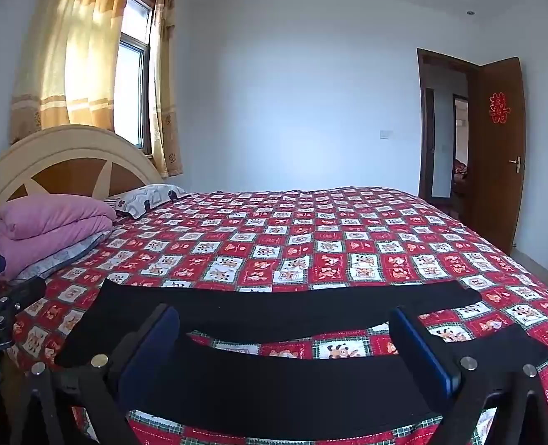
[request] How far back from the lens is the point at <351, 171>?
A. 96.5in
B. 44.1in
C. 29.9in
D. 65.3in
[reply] A. 96.5in
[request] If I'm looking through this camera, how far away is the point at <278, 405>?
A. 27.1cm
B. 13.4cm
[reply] A. 27.1cm
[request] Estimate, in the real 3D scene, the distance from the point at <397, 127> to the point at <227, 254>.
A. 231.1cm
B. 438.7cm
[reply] A. 231.1cm
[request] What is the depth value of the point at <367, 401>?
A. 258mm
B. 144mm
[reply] A. 258mm
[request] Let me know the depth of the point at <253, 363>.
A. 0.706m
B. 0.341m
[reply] B. 0.341m
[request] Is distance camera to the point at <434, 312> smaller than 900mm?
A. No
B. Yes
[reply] B. Yes
